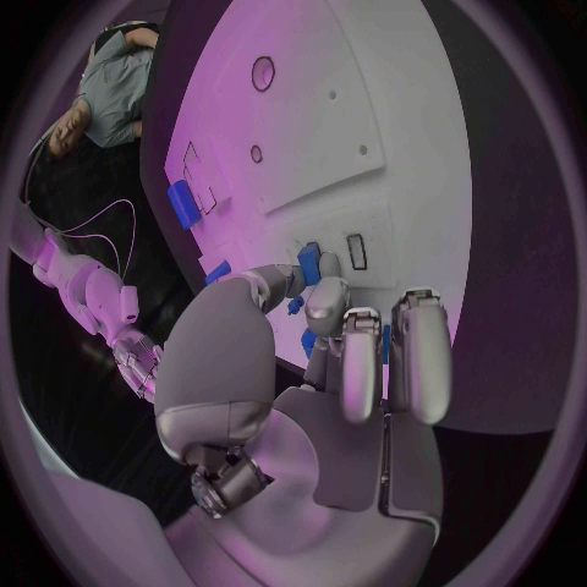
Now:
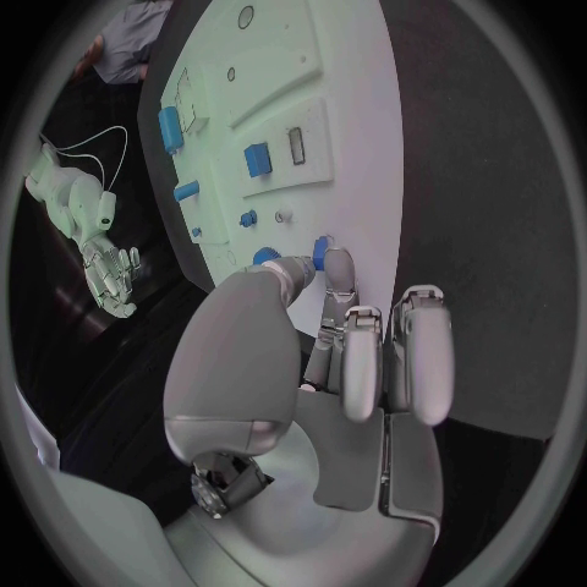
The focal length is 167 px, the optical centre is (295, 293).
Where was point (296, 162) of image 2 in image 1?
[356, 267]
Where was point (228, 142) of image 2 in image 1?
[261, 228]
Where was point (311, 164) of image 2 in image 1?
[374, 271]
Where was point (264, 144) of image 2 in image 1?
[315, 244]
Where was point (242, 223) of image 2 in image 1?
[291, 311]
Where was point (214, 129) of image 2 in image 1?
[241, 210]
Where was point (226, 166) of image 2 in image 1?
[263, 252]
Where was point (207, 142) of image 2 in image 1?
[233, 222]
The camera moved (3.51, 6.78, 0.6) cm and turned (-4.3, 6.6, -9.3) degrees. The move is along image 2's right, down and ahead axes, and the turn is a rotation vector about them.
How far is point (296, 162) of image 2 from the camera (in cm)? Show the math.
In image 1: (356, 267)
Lens distortion: too large to triangulate
Estimated depth ≈ 12.1 cm
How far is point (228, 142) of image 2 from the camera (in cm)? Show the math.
In image 1: (261, 228)
Lens distortion: too large to triangulate
Estimated depth ≈ 15.7 cm
